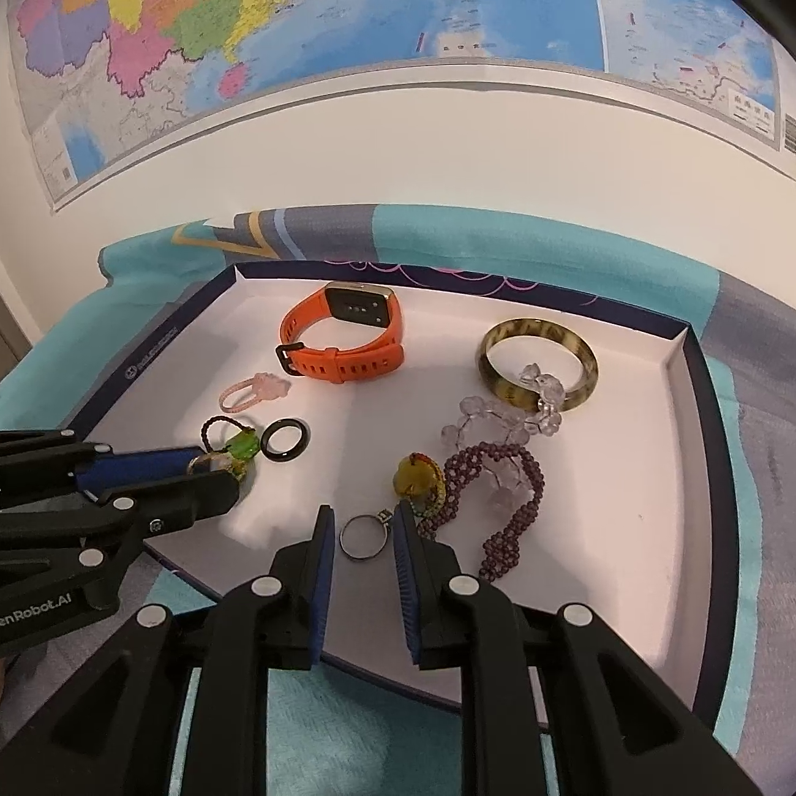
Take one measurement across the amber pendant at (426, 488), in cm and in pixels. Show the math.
Actual size ≈ 2.3 cm
Edge pixels: (399, 462), (443, 504)
Size in the image = √((443 - 399)² + (504 - 462)²) = 61 px
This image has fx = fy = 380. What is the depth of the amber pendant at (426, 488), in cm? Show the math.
Distance = focal length × actual size / size in the image = 380 × 2.3 / 61 = 14.3 cm
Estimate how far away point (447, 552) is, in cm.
9.5
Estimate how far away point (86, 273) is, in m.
0.515
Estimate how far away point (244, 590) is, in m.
0.076
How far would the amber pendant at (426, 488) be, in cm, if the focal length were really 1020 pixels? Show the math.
Distance = focal length × actual size / size in the image = 1020 × 2.3 / 61 = 38.5 cm
